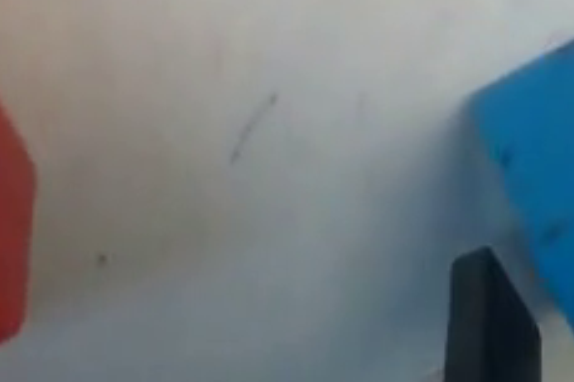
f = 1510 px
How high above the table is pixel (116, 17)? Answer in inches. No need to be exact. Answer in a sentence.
Relative to the table, the height of pixel (116, 17) is 0 inches.
